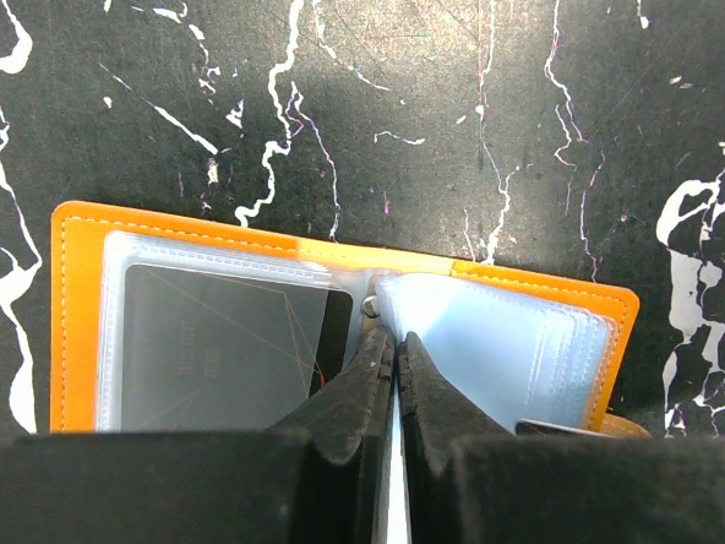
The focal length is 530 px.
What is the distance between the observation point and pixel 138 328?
14.7 cm

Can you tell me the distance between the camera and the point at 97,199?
0.449 feet

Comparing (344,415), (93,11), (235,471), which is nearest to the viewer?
(235,471)

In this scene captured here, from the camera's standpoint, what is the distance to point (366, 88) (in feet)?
0.434

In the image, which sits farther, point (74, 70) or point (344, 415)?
point (74, 70)

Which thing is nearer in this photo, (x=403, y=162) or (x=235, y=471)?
(x=235, y=471)

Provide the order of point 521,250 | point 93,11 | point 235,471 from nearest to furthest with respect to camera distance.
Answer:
1. point 235,471
2. point 93,11
3. point 521,250

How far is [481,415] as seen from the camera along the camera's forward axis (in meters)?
0.086

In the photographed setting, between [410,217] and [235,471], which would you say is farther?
[410,217]

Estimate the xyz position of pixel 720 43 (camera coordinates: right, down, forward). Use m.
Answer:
(0.095, -0.061, 0.133)

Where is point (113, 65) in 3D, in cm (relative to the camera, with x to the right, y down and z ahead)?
(-5.8, -4.8, 12.8)

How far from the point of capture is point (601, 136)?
0.139 m

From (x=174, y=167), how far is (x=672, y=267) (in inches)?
5.62

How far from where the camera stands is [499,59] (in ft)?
0.432

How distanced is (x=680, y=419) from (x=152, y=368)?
0.167 meters

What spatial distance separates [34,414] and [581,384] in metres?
0.159

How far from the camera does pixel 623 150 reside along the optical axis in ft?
0.460

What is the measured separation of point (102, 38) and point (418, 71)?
0.074 metres

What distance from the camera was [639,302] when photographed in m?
0.154

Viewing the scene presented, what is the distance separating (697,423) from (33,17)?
221mm

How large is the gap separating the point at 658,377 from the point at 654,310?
2.4 cm

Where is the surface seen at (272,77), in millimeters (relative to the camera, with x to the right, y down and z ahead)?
(-21, -47, 131)

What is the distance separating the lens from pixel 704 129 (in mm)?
140
